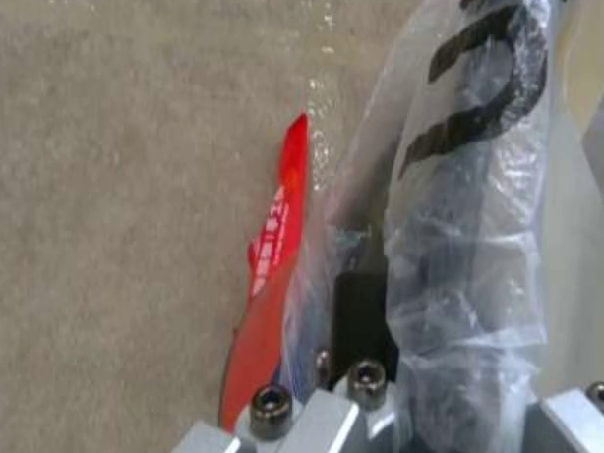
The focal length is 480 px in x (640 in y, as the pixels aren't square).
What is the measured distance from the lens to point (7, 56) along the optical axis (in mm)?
532

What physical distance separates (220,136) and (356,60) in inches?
7.81

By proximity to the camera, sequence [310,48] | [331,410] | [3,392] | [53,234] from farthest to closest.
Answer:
[310,48] → [53,234] → [3,392] → [331,410]

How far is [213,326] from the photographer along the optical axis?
0.468 m

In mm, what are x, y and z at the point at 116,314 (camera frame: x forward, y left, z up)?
(456, 166, -61)

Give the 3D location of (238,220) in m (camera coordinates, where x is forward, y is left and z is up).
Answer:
(0.513, 0.064, 0.004)

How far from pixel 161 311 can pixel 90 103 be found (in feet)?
0.617

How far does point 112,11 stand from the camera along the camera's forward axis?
0.579m

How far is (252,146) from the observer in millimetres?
548

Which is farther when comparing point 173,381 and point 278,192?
point 278,192

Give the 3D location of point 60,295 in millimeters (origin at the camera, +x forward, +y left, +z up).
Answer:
(452, 212, -46)

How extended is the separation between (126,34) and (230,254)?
230mm

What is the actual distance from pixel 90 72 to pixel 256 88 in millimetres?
172

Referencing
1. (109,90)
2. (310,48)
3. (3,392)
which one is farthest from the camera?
(310,48)

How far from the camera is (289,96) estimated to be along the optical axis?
0.584m

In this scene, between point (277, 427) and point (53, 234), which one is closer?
point (277, 427)

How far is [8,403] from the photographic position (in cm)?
41.3

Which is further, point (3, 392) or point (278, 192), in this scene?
point (278, 192)

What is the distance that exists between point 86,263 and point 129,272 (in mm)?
37

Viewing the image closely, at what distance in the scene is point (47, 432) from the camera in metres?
0.411

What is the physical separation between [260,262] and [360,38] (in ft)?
0.971

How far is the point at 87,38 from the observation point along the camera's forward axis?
559 mm

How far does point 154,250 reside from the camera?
484 mm
